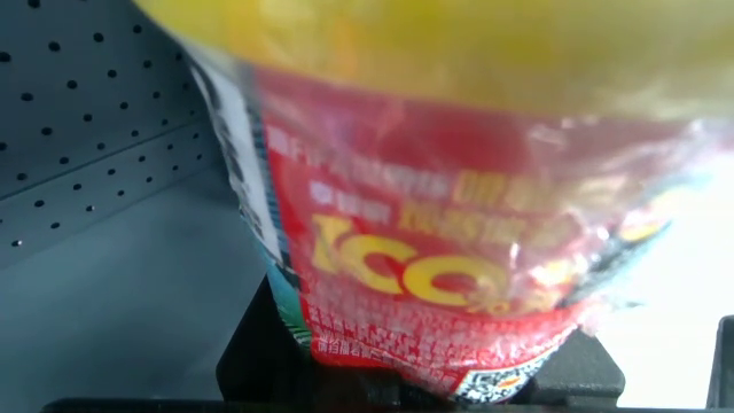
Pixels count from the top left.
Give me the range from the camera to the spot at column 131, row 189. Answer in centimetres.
Roughly 32.1 centimetres
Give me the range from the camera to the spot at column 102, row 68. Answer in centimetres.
Roughly 25.3 centimetres
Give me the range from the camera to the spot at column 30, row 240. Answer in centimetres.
Roughly 27.5 centimetres
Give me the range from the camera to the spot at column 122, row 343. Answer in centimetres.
Roughly 25.2 centimetres
